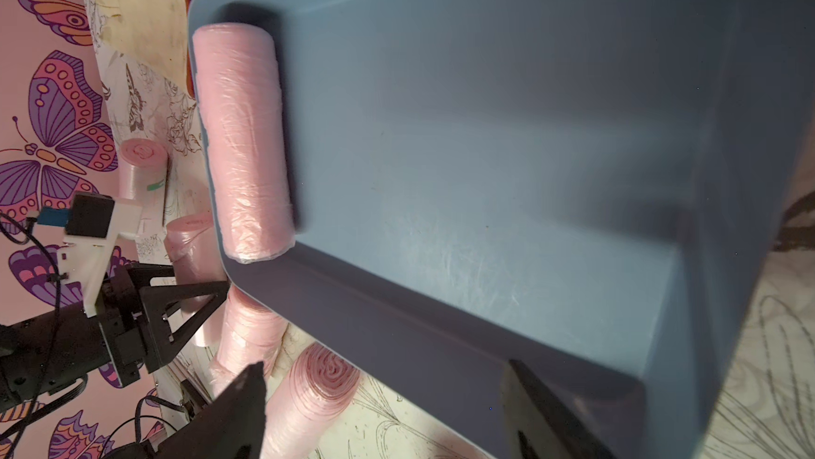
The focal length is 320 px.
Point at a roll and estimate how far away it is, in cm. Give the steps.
Position in the image: (237, 76)
Edges: (207, 146), (282, 138)
Size in the image = √((282 − 207)² + (146 − 138)²) = 75 px
Actual size ≈ 4.7 cm
Depth = focal length × actual size / size in the image = 320 × 4.7 / 75 = 20.1 cm
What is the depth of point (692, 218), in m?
0.104
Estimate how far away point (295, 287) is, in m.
0.226
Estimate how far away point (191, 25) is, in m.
0.204
